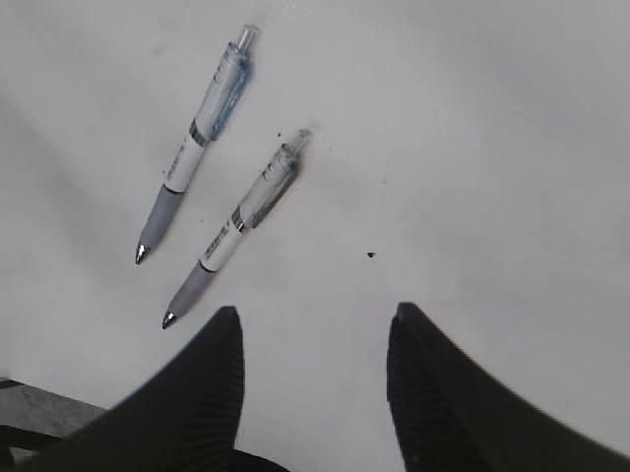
Input: I need the distance between the fingertips and the grey pen seen at <232, 73>. (in m) No need to be exact.
Output: ~0.16 metres
